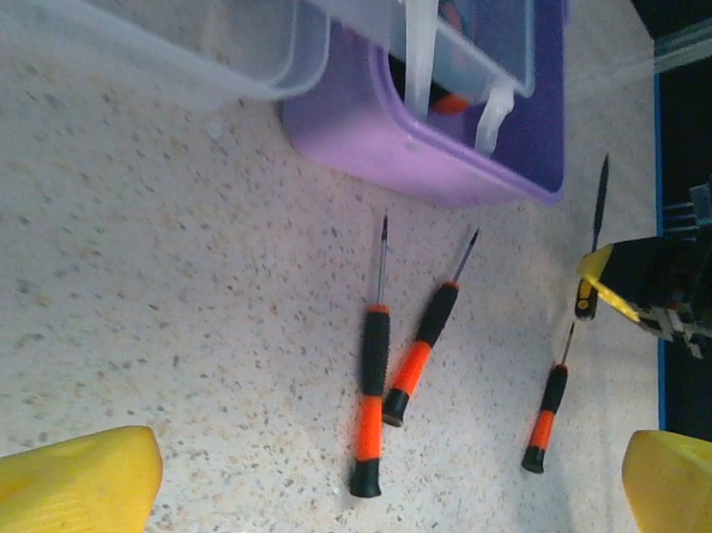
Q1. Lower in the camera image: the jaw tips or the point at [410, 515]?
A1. In the camera image, the point at [410, 515] appears lower than the jaw tips.

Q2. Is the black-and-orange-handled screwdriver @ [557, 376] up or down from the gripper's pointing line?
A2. Shift down.

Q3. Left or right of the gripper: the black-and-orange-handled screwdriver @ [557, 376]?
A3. I'm going with right.

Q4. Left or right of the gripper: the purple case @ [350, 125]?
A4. I'm going with left.

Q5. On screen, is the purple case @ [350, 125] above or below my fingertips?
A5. In the frame, the purple case @ [350, 125] is above the fingertips.

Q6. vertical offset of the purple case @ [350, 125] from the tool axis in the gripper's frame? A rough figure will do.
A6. Around 45 mm up, I think.

